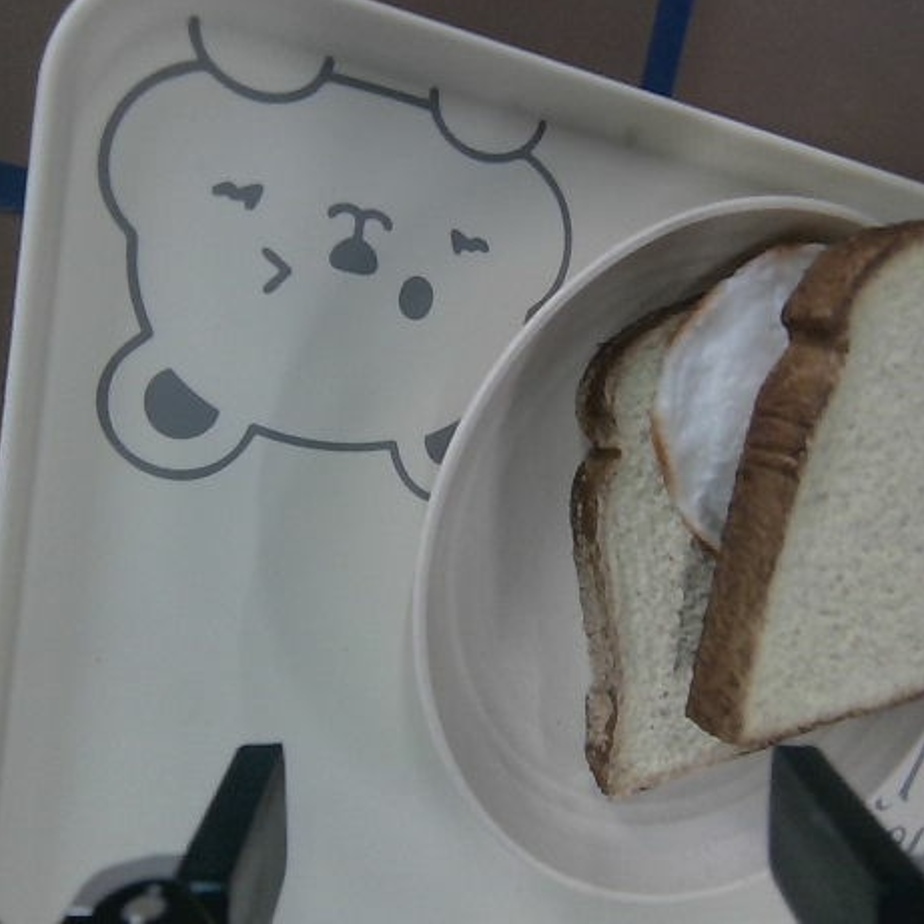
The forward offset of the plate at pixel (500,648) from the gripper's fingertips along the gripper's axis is 9.9 cm.
